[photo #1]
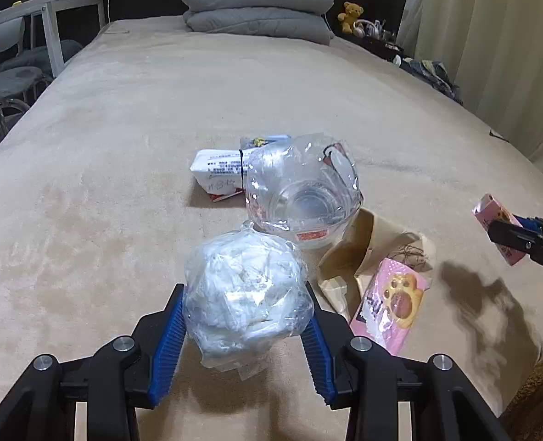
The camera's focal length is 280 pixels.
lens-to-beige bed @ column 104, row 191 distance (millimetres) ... 219
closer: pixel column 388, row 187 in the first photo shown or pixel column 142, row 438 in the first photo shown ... pixel column 142, row 438 in the first photo shown
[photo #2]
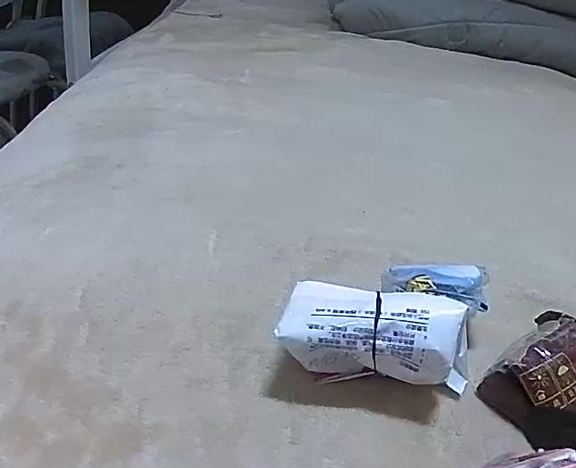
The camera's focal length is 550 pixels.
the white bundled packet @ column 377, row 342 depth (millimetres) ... 214
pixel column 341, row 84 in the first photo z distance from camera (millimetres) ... 592
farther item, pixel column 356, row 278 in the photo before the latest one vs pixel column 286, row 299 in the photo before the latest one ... pixel column 356, row 278 in the photo before the latest one
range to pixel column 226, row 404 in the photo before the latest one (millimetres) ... 132
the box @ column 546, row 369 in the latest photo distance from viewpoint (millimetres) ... 220
